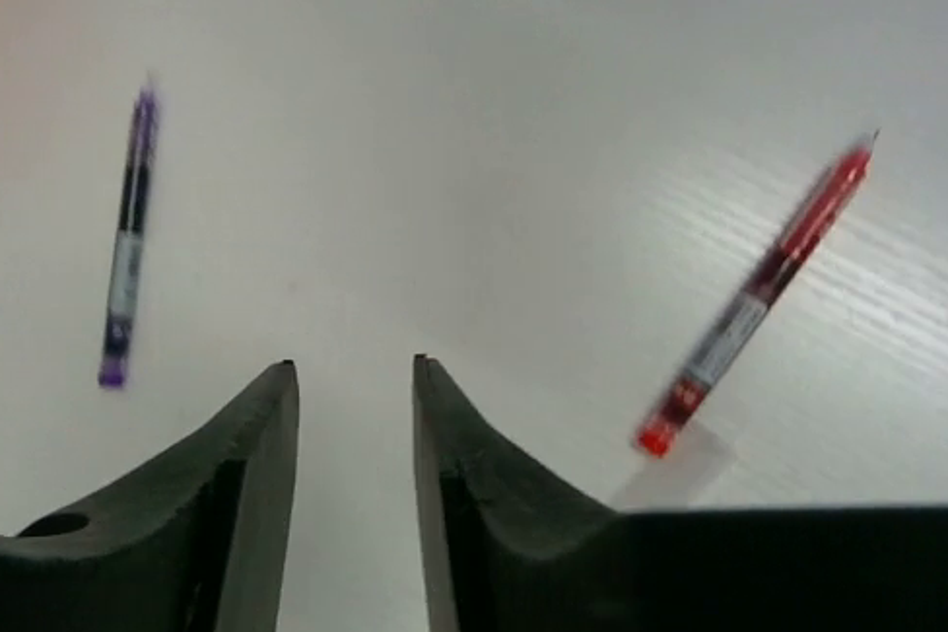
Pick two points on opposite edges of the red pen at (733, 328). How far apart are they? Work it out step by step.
Physical size ~ 12.5 cm
Edges: (645, 451), (876, 132)
Size in the image = sqrt((876 - 645)**2 + (451 - 132)**2) = 394 px
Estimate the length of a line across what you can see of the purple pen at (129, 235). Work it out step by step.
Physical size ~ 11.8 cm
Edges: (111, 388), (148, 87)
Size in the image = sqrt((148 - 111)**2 + (388 - 87)**2) = 303 px
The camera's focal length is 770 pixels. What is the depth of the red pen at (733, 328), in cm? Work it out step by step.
Depth = focal length * physical size / size in the image = 770 * 12.5 / 394 = 24.4 cm
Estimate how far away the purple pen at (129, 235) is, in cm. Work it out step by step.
Depth = focal length * physical size / size in the image = 770 * 11.8 / 303 = 30.0 cm
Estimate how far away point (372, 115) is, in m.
0.28
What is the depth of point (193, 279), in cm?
29.1
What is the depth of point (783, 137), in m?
0.25
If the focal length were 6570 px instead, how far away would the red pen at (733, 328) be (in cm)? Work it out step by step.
Depth = focal length * physical size / size in the image = 6570 * 12.5 / 394 = 208.4 cm
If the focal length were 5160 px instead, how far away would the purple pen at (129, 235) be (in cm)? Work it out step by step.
Depth = focal length * physical size / size in the image = 5160 * 11.8 / 303 = 201.0 cm
